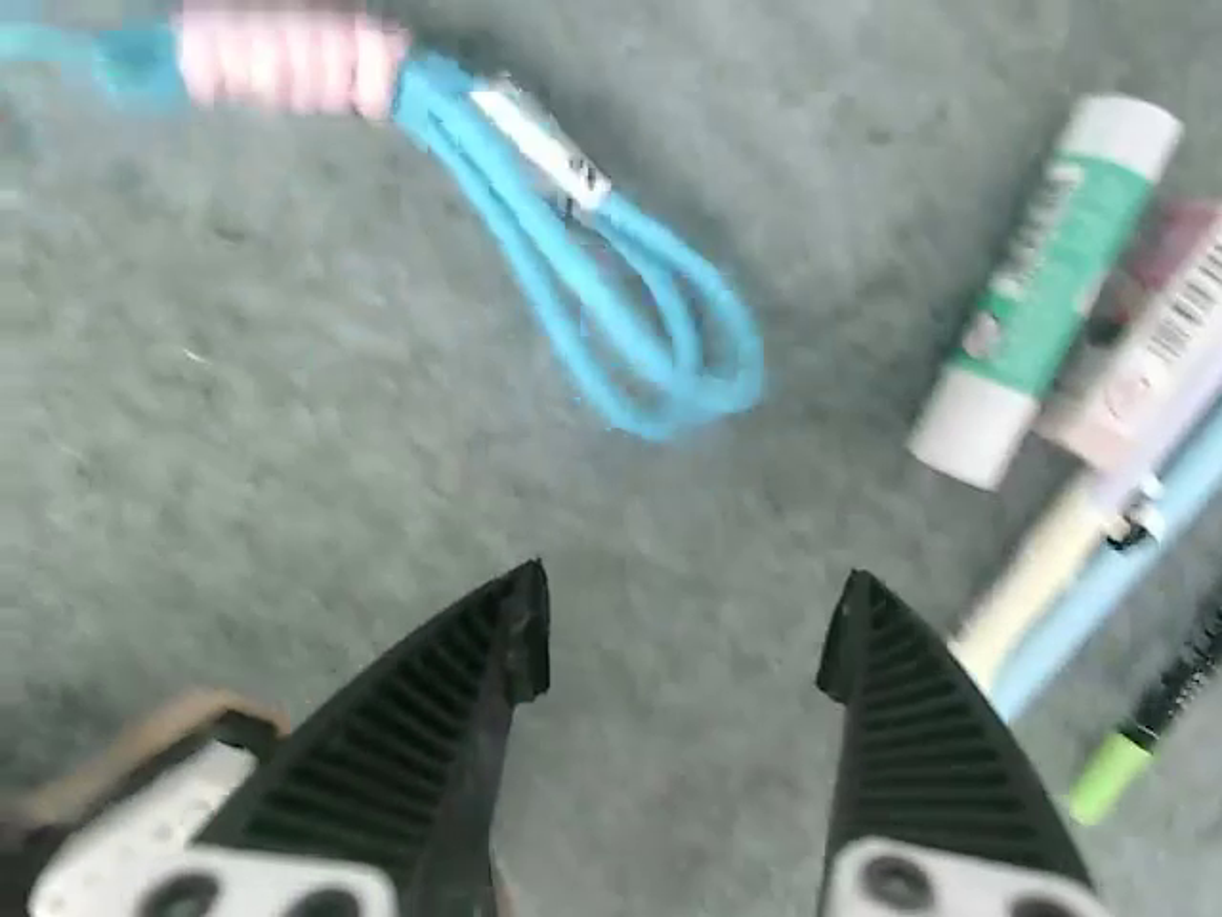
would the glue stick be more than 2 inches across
No

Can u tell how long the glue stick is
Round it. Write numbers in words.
Three inches

